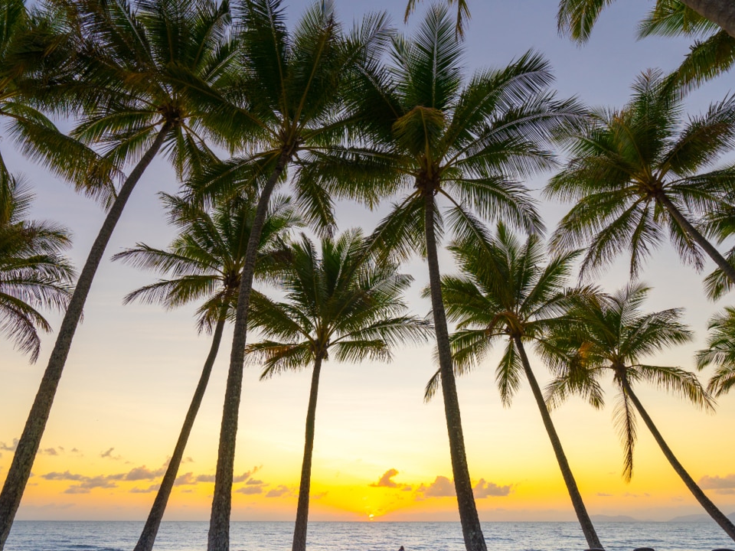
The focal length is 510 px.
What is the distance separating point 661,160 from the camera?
11789 millimetres

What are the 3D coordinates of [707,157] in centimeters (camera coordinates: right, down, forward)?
(759, -265, 1157)

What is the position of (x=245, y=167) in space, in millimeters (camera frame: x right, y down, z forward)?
(-2650, -2353, 11129)

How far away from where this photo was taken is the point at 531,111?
33.7 feet

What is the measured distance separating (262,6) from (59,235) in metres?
8.34

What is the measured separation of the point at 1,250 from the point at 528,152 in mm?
12798

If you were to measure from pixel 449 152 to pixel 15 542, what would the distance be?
5069 centimetres

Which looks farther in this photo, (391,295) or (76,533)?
(76,533)

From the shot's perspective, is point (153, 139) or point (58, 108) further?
point (153, 139)

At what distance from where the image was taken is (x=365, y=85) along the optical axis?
10.6 m

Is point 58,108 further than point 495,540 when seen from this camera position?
No

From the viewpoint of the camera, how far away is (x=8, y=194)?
11696mm

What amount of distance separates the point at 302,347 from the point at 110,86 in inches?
330

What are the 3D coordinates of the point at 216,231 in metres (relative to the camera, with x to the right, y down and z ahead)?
(-4.18, -1.22, 14.18)

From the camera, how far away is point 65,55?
9.00 metres

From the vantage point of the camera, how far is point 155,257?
46.1ft

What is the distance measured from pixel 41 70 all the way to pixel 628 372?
17.4 m

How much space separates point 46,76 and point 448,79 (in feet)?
24.9

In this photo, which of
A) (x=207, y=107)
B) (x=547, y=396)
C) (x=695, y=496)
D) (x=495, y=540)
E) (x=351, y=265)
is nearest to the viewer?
(x=207, y=107)

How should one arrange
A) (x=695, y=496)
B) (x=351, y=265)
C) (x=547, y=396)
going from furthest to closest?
(x=547, y=396) → (x=695, y=496) → (x=351, y=265)

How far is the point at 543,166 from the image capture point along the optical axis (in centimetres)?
1105

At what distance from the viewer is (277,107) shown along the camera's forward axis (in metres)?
10.2

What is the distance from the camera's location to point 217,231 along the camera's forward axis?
1427cm
